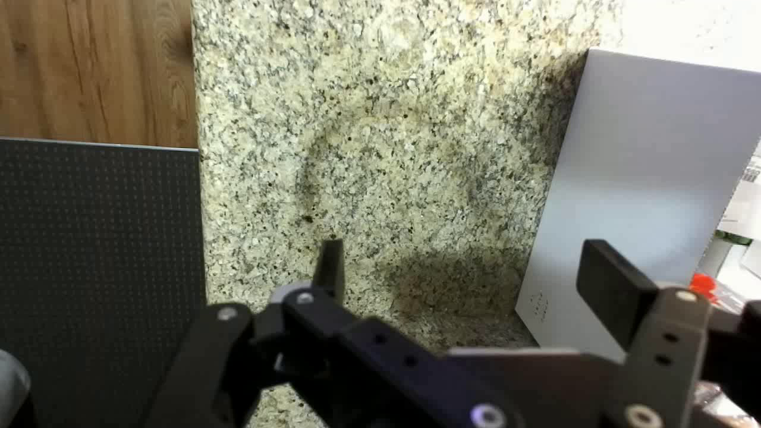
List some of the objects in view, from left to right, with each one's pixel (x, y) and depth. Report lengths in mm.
- black floor mat: [101, 271], 1464 mm
- white box: [653, 154], 422 mm

